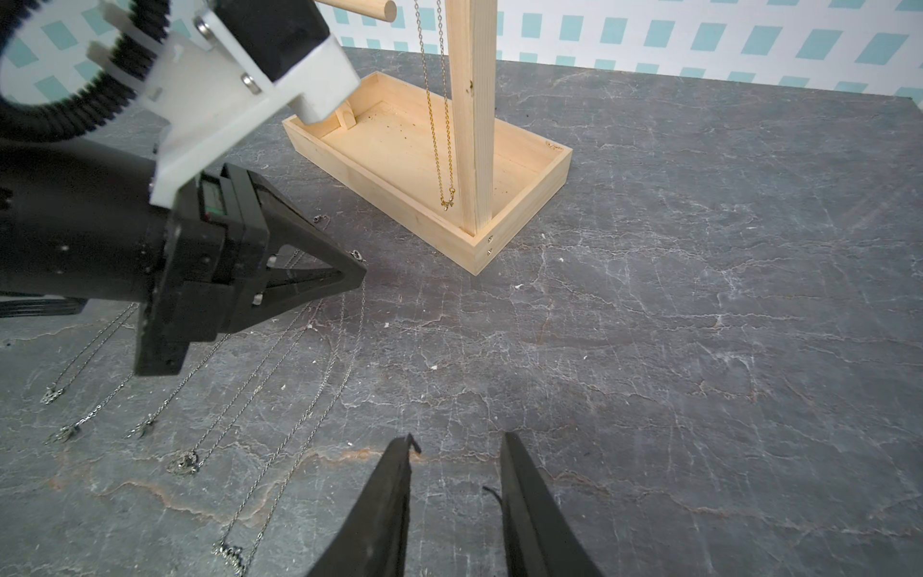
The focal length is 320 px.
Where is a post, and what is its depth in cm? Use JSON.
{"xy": [472, 123], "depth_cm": 20.5}
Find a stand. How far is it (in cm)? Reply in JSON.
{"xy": [398, 145], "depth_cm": 40.6}
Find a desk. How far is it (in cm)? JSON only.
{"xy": [698, 300], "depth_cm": 25.7}
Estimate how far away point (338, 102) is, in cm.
14.5
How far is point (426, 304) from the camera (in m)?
0.273
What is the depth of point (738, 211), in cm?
30.7
